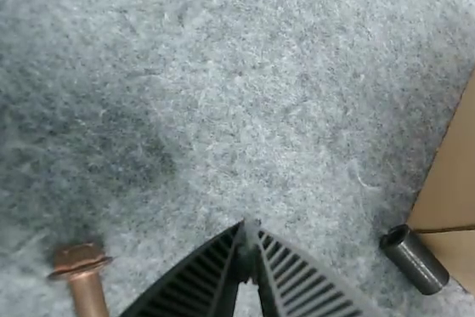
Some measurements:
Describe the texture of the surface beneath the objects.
It is a fuzzy, felt-like grey surface with mottled fibres.
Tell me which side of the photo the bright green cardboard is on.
Right side, but it's brown, not green.
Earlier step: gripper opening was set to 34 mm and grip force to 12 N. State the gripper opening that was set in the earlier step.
34 mm
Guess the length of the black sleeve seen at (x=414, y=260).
Looks like 0.037 m.
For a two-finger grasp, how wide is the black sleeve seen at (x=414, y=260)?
I'd estimate 0.017 m.
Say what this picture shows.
A gripper with dark ribbed fingers is over a grey felt-like surface, with a copper-coloured bolt at lower left and a black cylinder beside brown cardboard at right.
